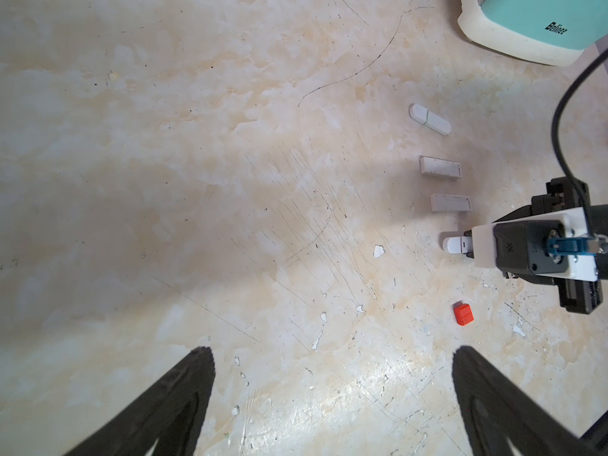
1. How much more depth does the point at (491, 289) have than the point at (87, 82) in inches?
about 3.0in
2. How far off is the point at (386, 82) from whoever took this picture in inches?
about 11.5in
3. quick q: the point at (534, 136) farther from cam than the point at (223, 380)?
yep
